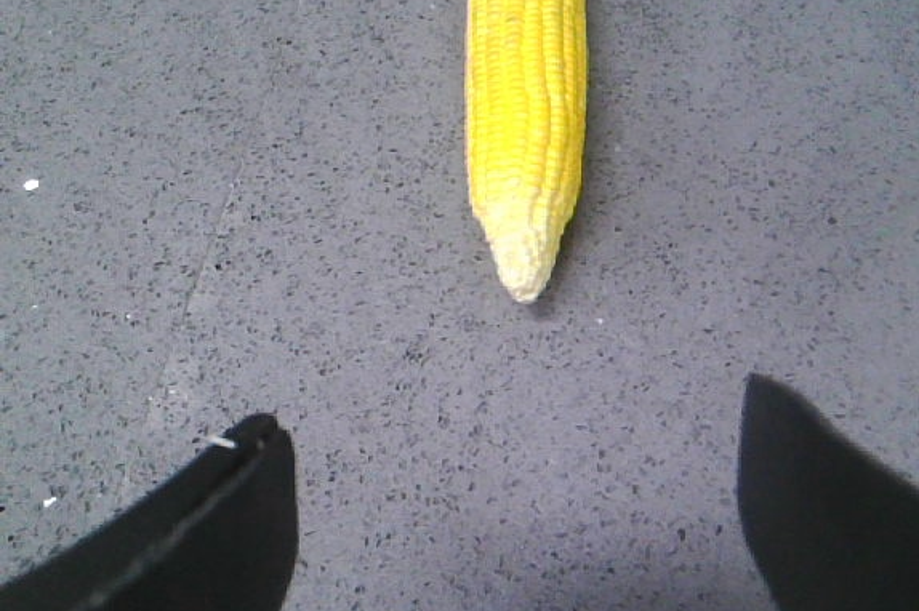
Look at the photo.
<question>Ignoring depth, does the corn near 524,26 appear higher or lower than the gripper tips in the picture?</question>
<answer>Higher.</answer>
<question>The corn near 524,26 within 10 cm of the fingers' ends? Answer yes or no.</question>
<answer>No.</answer>
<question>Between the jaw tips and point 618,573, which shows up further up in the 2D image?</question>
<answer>The jaw tips.</answer>
